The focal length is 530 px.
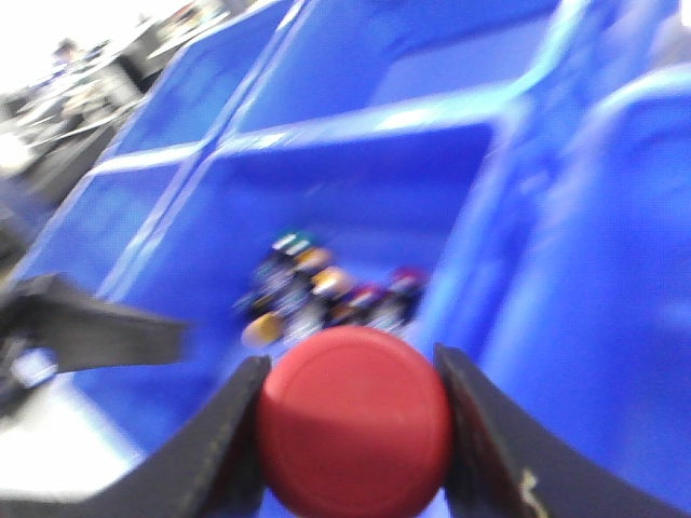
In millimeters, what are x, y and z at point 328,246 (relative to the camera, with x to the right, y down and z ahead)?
(-17, 0, 666)

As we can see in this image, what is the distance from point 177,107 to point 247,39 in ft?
0.65

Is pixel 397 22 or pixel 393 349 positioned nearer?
pixel 393 349

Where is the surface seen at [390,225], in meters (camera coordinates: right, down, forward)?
(0.053, -0.024, 0.588)

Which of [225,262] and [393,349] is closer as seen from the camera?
[393,349]

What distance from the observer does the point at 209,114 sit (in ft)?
3.57

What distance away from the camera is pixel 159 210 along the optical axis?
65.8 centimetres

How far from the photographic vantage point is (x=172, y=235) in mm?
623

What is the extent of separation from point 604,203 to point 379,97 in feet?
1.83

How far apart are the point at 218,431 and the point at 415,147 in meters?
0.38

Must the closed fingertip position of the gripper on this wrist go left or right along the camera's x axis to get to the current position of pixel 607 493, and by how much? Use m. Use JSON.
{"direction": "right", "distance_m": 0.029}

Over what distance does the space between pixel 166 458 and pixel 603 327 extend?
0.29m

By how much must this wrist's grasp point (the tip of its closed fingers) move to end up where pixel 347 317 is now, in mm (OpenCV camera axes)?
(2, 41, 424)

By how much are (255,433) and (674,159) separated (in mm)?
322

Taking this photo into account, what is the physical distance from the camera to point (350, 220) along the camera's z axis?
0.63m

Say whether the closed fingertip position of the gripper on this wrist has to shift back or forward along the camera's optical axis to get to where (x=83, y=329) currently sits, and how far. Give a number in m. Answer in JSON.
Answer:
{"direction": "forward", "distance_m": 0.142}

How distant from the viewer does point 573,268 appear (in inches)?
11.02

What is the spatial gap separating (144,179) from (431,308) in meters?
0.67

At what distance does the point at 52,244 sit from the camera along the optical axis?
2.992 feet

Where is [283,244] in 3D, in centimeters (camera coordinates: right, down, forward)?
(-7.5, -0.3, 68.0)

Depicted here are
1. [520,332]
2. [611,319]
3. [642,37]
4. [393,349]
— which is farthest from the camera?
[642,37]

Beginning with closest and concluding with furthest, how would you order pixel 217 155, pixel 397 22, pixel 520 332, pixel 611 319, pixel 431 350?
pixel 520 332 < pixel 431 350 < pixel 611 319 < pixel 217 155 < pixel 397 22

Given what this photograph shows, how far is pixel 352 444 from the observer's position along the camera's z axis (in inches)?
3.66

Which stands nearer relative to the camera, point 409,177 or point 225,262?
point 409,177

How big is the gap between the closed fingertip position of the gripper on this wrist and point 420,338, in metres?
0.19

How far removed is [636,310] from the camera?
341mm

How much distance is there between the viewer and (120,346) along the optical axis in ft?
0.85
